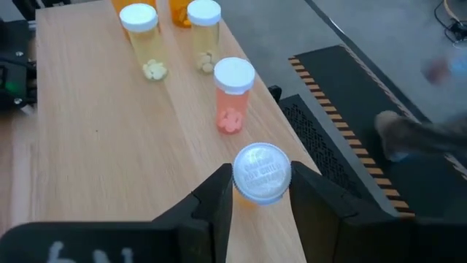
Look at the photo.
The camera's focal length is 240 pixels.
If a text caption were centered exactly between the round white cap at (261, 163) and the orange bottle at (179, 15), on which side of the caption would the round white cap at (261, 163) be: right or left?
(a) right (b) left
a
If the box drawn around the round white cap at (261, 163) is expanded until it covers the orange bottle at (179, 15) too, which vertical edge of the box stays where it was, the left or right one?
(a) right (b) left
a
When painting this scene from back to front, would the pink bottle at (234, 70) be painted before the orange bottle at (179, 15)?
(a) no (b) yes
a
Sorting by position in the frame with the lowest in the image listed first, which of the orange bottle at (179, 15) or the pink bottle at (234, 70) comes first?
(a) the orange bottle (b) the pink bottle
b
